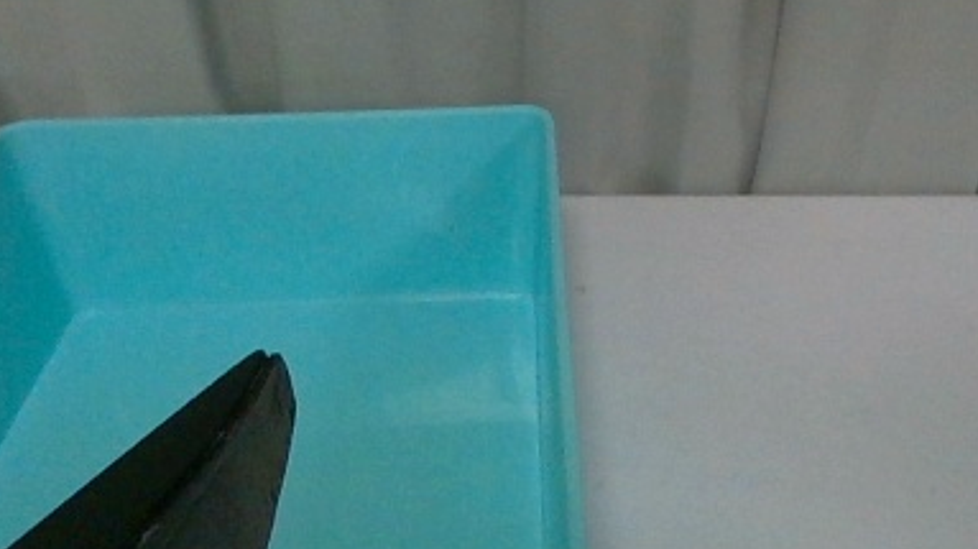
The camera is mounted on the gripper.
Prompt: I need to line up with the teal bin near column 88, row 277. How far sideways? Answer in a sentence.
Response: I'd say 24.5 centimeters to the left.

Prompt: Would a 70 centimeters advance of the TCP along its approach vector fall short of the teal bin near column 88, row 277? Reply YES or NO.
Response: NO

